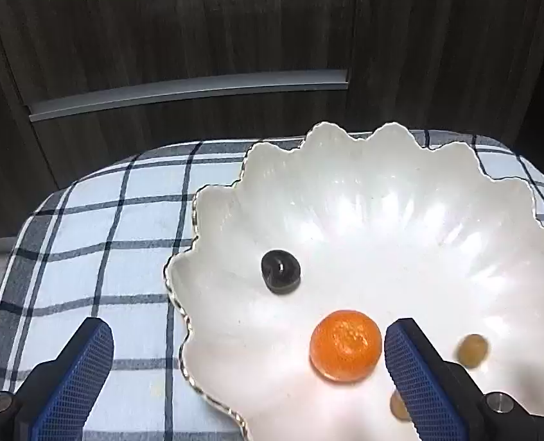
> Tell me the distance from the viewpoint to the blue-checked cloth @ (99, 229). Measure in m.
It's roughly 0.33 m from the lens.
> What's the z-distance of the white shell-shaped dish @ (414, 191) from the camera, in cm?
32 cm, roughly.
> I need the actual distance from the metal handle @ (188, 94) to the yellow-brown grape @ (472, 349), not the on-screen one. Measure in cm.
I get 57 cm.
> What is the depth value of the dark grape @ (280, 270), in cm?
27 cm or so.
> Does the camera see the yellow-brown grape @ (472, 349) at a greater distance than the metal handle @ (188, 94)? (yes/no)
No.
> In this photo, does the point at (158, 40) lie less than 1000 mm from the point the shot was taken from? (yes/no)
Yes.
